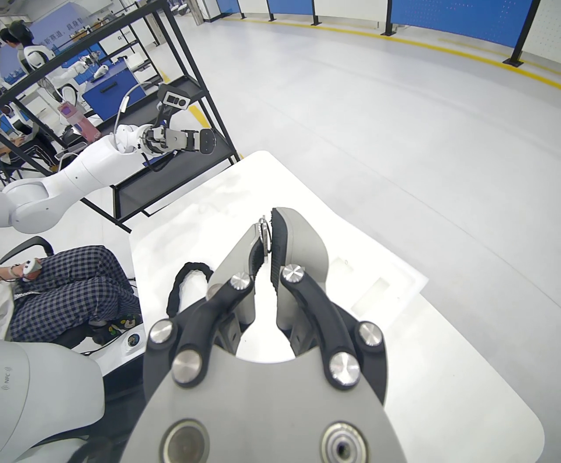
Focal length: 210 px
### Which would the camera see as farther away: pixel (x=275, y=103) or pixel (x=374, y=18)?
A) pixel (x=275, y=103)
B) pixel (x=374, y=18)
B)

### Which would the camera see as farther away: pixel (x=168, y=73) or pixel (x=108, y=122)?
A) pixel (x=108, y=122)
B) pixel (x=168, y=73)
B)

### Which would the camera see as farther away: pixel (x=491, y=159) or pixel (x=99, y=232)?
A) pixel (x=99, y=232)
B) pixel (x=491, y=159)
A)

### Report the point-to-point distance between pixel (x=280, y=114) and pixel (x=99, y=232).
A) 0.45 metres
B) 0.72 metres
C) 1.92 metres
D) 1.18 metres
C)

